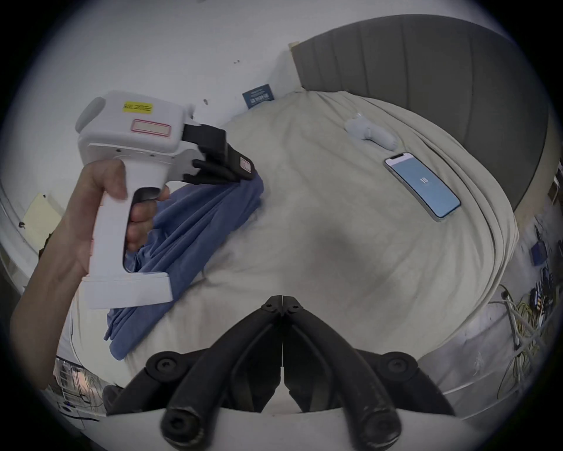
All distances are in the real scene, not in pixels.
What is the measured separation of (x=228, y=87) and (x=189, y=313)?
112.6 centimetres

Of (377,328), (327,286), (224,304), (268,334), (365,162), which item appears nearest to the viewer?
(268,334)

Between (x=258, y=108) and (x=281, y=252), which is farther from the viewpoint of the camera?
(x=258, y=108)

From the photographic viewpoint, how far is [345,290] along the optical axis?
0.161 metres

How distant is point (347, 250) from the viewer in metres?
0.185

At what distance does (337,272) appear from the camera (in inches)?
6.89

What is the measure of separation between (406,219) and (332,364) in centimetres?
20.5

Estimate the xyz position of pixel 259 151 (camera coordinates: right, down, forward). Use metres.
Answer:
(-0.054, -0.179, 0.378)

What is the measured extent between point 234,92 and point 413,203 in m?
1.094

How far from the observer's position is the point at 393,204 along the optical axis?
19.7 cm

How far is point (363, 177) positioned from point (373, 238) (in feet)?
0.358

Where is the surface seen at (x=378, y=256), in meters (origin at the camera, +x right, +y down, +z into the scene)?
(0.111, 0.035, 0.168)

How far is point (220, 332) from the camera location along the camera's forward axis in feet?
0.567

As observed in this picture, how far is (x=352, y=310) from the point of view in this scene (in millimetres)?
147

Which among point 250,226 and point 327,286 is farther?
point 250,226

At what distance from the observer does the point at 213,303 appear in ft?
0.653

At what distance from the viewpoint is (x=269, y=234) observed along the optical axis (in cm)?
23.4

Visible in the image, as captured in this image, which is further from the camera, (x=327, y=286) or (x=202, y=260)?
(x=202, y=260)

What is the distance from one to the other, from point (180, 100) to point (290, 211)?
3.531ft

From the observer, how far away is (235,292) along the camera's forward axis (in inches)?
7.89

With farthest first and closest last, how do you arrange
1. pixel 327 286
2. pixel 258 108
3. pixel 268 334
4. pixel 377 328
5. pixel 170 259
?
1. pixel 258 108
2. pixel 170 259
3. pixel 327 286
4. pixel 377 328
5. pixel 268 334

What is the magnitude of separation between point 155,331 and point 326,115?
2.058 feet

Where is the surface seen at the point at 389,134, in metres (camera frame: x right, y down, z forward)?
(0.203, -0.172, 0.240)
